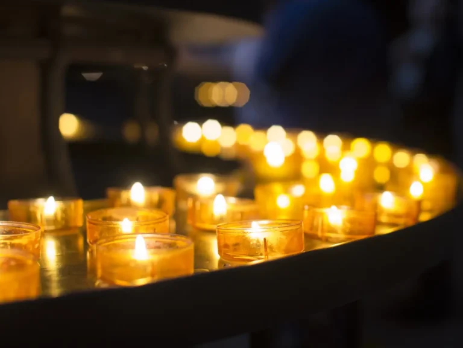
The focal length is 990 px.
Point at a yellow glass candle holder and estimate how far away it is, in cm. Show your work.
Location: (143, 258)
Edge pixels: (95, 263), (194, 254)
Span in pixels = sqrt((194 - 95)^2 + (263 - 254)^2) = 99 px
Real span ≈ 4.0 cm
Depth = focal length * real span / span in pixels = 990 * 4.0 / 99 = 40.0 cm
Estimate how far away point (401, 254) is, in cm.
46.1
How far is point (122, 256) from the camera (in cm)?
39.5
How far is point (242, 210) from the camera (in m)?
0.52
